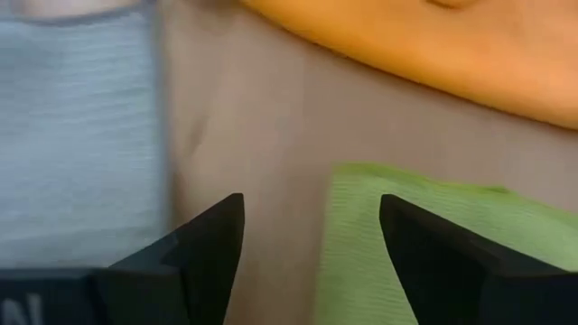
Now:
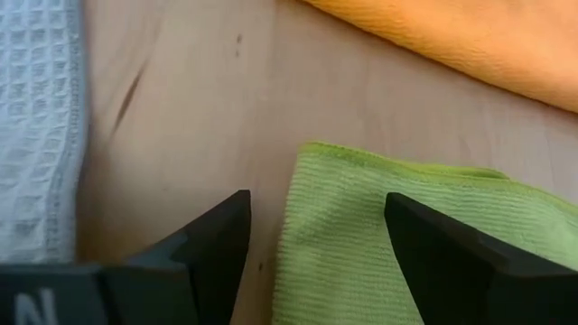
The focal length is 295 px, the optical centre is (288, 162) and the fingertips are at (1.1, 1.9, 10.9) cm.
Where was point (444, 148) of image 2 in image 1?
[462, 171]
